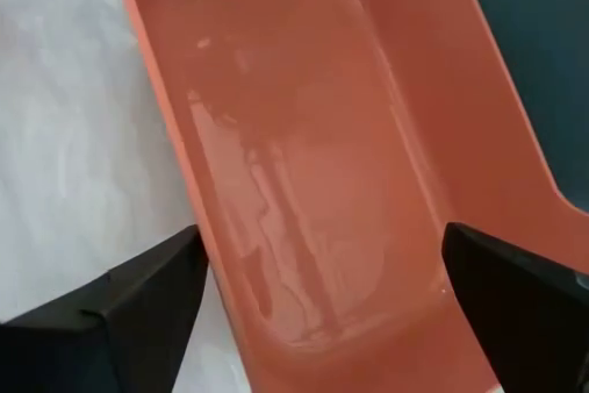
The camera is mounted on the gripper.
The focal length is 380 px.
L/R offset to the orange bin at 308,161 from the tips?
Answer: Measured left/right from the fingertips, the orange bin at 308,161 sits 0.3 centimeters left.
How far in front of the end effector tip, along its axis, is the orange bin at 308,161?
Answer: The remaining forward travel before the fingers are even with the orange bin at 308,161 is 12.0 centimeters.
